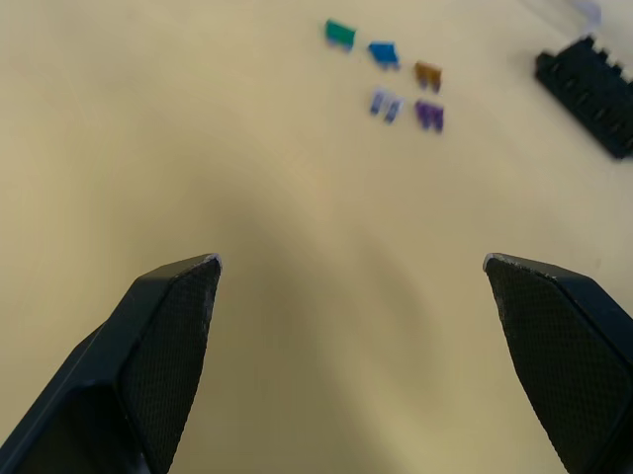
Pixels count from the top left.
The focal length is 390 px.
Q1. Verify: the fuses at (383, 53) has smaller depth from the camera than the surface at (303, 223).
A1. No.

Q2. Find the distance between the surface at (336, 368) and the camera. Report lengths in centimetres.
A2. Approximately 13.8 centimetres.

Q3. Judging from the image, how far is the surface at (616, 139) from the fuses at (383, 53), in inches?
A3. Approximately 7.6 inches.

